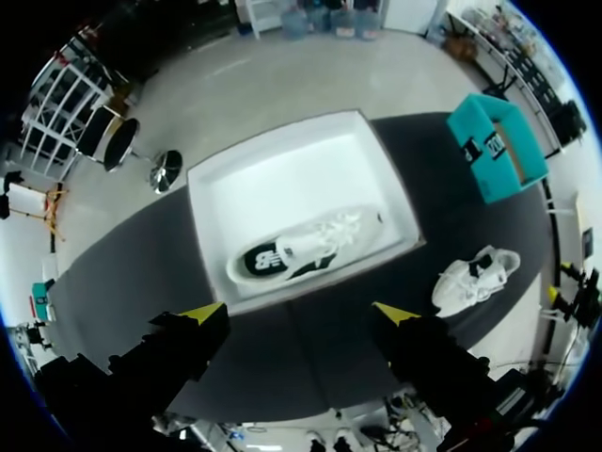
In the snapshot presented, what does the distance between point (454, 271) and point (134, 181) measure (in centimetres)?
223.9

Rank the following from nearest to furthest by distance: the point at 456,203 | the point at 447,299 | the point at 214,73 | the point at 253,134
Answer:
the point at 447,299
the point at 456,203
the point at 253,134
the point at 214,73

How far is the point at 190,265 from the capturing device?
41.9 cm

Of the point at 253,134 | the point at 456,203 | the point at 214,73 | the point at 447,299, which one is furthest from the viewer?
the point at 214,73

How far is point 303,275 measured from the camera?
1.112ft

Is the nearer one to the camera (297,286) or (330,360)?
(297,286)

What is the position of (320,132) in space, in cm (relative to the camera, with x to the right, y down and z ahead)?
(4.4, -21.5, 39.7)

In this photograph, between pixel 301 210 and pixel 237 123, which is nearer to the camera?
pixel 301 210

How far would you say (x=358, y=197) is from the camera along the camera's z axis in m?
0.413

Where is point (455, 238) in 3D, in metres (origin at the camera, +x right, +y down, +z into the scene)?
(0.390, 0.020, 0.388)

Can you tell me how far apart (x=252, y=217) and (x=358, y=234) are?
0.742 feet

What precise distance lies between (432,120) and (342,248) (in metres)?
0.496

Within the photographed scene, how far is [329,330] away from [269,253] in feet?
0.691

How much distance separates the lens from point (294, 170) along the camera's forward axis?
0.427 meters

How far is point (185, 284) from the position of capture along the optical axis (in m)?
0.414

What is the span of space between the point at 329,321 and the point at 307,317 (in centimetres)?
4.9

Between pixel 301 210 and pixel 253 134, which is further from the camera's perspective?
pixel 253 134

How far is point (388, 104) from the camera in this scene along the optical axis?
120.1 centimetres

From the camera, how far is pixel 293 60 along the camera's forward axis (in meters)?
1.387

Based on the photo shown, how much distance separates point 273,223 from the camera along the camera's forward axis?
416mm

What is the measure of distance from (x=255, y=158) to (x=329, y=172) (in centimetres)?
16.8

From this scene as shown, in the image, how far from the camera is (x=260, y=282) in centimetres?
31.8

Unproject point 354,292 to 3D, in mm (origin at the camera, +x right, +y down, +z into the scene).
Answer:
(113, 129, 392)
